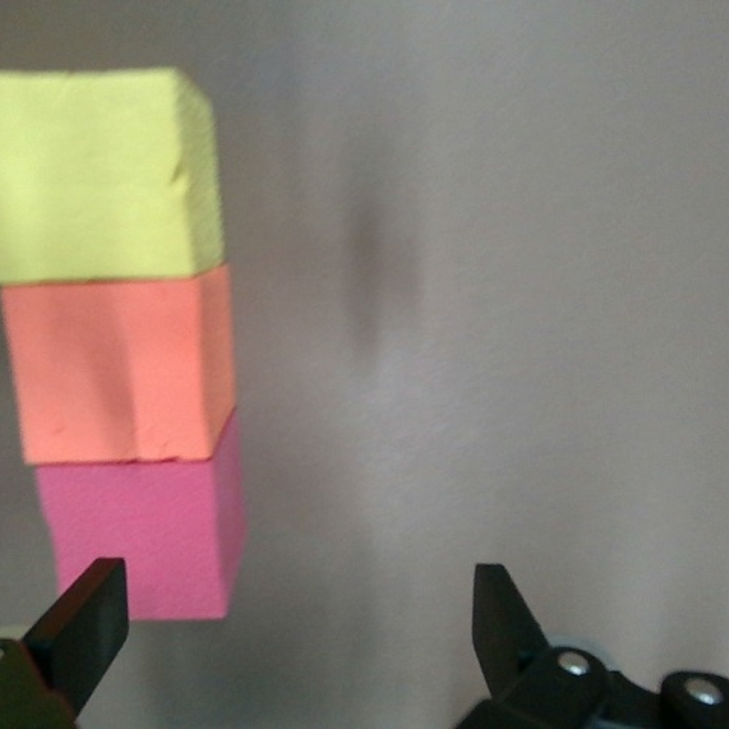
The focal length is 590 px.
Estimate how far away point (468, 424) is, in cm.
25.1
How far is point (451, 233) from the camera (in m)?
0.230
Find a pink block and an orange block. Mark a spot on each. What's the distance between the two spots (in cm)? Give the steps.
Pink block: at (170, 517), depth ≈ 19.8 cm
Orange block: at (123, 363), depth ≈ 18.3 cm
Offset in the image plane ≈ 5.3 cm
Depth offset = 19.8 - 18.3 = 1.5 cm
Straight-line distance = √(offset in the image plane² + depth offset²) = √(5.3² + 1.5²) = 5.5 cm
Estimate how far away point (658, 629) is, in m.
0.278
